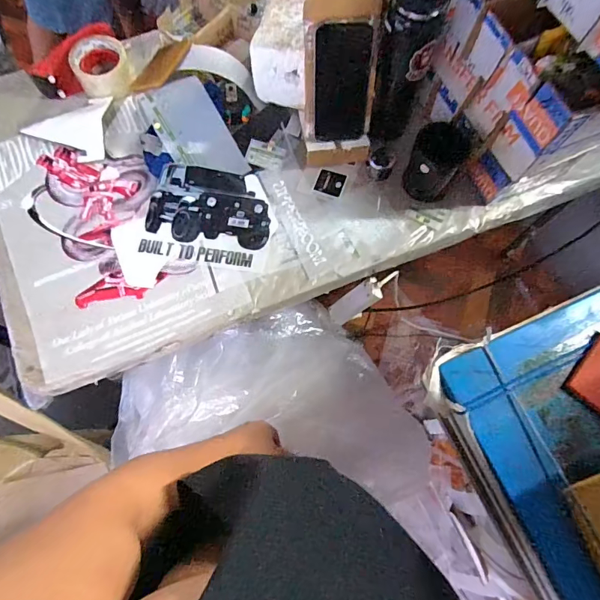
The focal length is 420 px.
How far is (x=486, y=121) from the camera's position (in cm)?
64.9

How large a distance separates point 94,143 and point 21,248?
0.22m

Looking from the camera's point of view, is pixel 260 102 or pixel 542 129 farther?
pixel 260 102

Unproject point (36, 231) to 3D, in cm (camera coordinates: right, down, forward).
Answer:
(-43.8, -11.3, 70.1)

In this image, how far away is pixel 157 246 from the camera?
0.70 meters

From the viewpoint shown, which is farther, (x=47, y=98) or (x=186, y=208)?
(x=47, y=98)

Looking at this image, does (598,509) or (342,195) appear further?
(342,195)

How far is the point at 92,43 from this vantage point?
2.551 ft

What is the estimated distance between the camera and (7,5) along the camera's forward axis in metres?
2.08

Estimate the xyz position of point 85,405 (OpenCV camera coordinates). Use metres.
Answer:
(-0.531, 0.262, 1.047)

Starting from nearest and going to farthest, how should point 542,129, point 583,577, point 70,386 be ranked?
point 583,577 < point 542,129 < point 70,386

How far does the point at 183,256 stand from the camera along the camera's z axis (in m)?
0.69

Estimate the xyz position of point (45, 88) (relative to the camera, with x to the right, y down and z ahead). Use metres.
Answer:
(-0.467, -0.389, 0.774)

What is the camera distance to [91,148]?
75.4 cm

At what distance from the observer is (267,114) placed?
0.76 m

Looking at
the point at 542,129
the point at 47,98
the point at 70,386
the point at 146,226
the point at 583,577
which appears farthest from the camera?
the point at 47,98

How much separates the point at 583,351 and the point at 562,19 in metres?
0.40

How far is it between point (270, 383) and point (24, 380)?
0.42m

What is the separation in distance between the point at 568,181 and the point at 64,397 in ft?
3.79

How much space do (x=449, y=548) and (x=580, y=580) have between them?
40.11 inches

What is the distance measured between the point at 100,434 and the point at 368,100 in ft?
3.24

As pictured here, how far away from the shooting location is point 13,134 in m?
0.79

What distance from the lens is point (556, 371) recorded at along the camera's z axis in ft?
1.42
